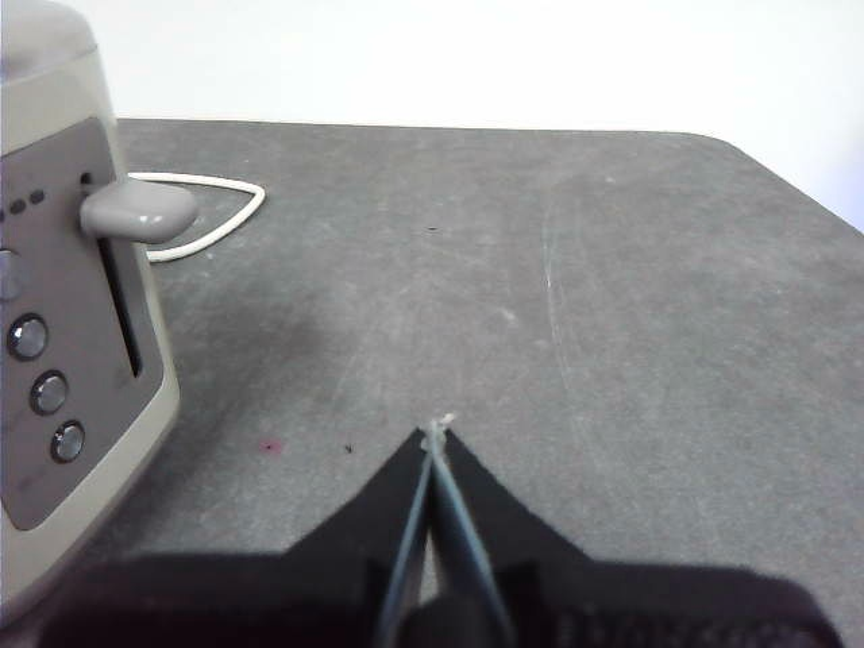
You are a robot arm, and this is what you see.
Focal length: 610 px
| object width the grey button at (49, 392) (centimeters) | 1.1 |
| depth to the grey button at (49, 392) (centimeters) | 18.8 |
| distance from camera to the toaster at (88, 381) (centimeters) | 20.5 |
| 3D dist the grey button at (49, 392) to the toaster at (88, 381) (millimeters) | 17 |
